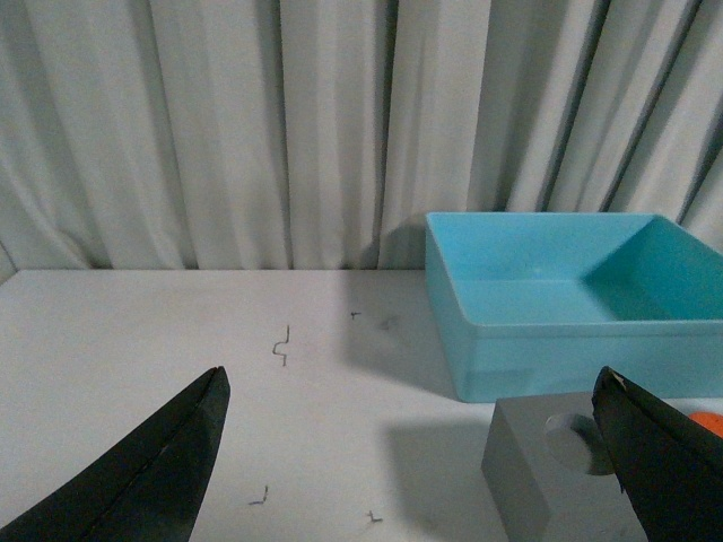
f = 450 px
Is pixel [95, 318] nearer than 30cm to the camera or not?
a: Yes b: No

b

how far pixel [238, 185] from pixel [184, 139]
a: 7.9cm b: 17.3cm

a

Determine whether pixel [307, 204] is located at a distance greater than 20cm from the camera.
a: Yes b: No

a

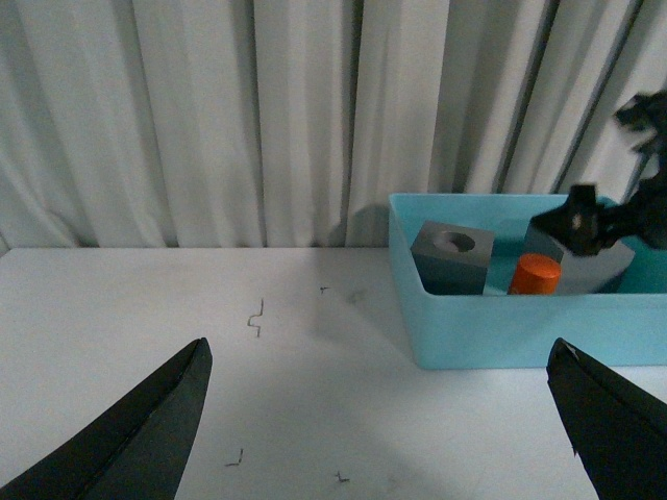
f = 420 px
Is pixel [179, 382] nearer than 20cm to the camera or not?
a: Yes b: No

a

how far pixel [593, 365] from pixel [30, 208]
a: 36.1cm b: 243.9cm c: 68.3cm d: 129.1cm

c

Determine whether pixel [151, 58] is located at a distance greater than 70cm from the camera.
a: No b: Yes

a

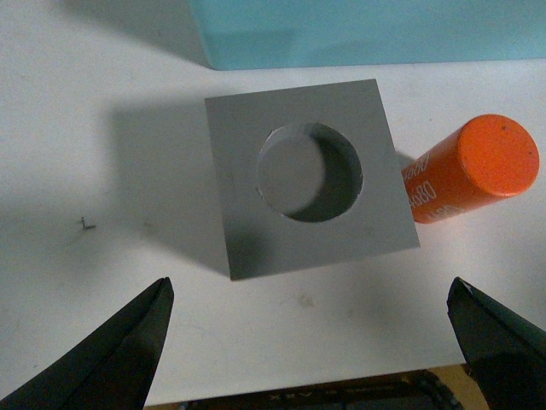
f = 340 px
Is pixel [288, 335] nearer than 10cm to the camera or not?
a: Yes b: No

b

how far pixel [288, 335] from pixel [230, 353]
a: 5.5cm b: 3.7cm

b

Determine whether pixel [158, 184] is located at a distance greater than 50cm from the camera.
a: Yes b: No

b

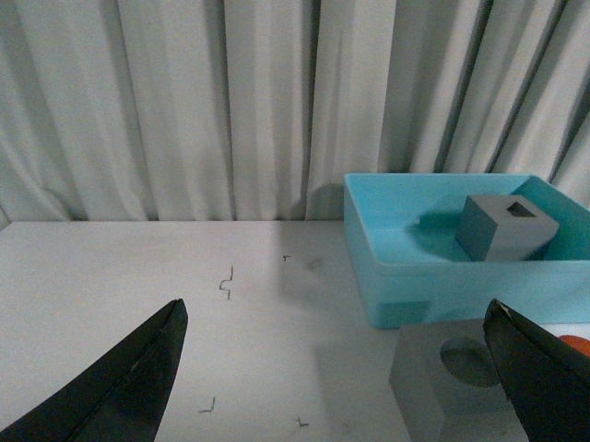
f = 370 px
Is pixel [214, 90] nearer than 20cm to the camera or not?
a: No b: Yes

a

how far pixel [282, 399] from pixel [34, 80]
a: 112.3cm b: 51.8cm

b

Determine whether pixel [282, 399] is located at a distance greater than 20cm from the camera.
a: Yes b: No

a

